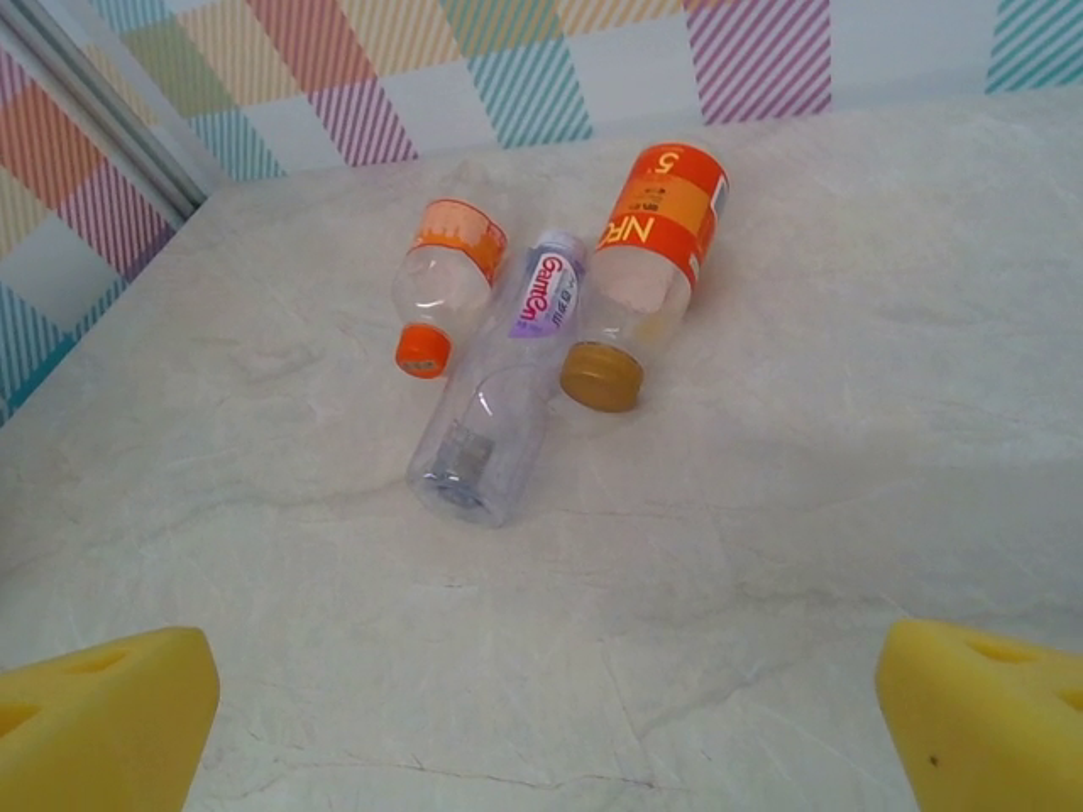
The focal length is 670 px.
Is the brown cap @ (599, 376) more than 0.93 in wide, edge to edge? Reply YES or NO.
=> YES
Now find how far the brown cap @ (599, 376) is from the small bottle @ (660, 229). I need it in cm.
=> 8.6 cm
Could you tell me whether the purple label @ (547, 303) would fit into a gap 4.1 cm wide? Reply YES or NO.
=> YES
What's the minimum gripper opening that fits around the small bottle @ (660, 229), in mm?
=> 55 mm
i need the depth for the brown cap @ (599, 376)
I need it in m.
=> 0.326 m
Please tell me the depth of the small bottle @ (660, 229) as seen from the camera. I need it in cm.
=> 34.4 cm
